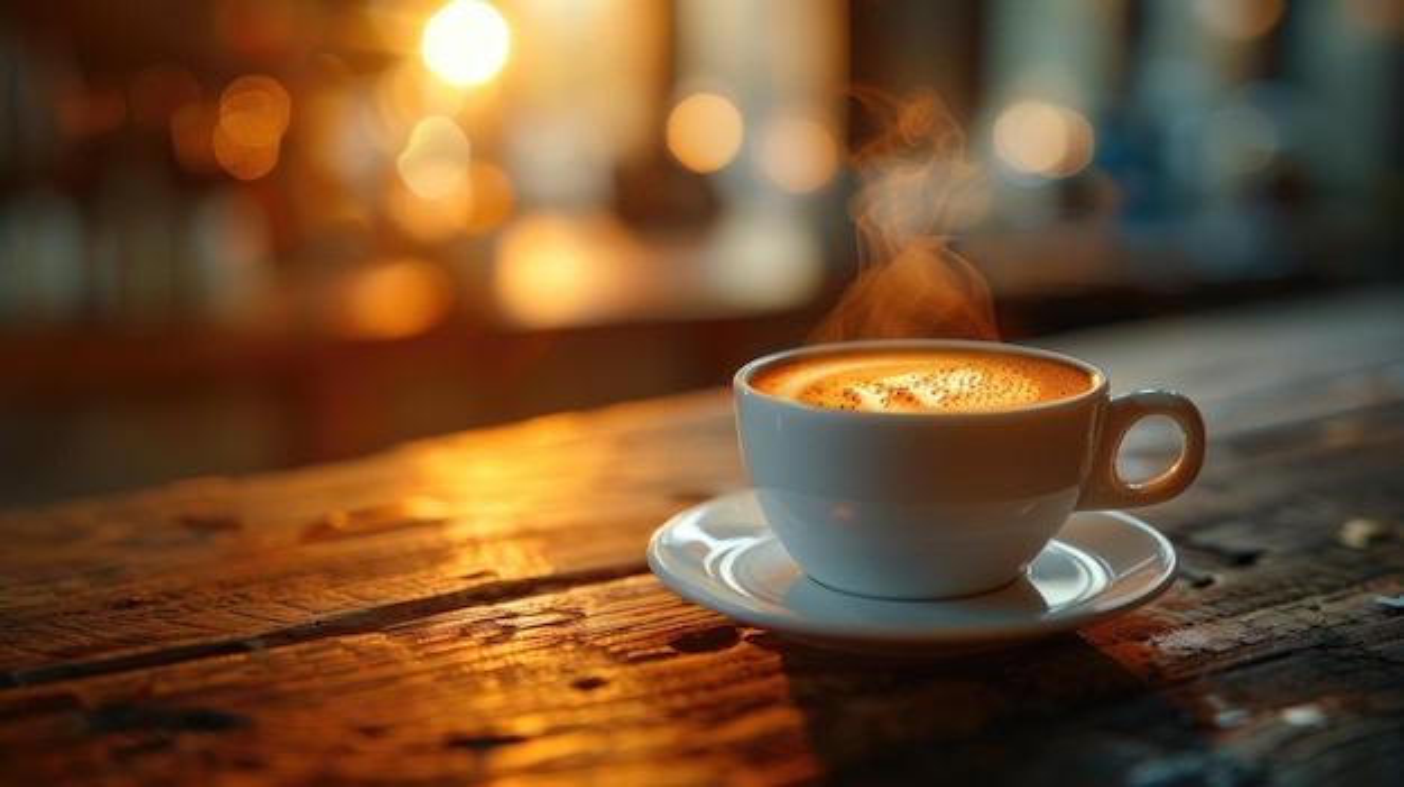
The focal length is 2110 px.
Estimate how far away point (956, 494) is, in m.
0.546
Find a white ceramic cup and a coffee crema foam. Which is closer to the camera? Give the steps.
White ceramic cup: at (945, 478), depth ≈ 54.4 cm
Coffee crema foam: at (922, 382), depth ≈ 60.2 cm
Depths: 54.4 < 60.2
Closer: white ceramic cup
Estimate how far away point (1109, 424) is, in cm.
57.7
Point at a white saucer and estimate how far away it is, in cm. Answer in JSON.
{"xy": [846, 622], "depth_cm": 53.0}
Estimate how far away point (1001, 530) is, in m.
0.555
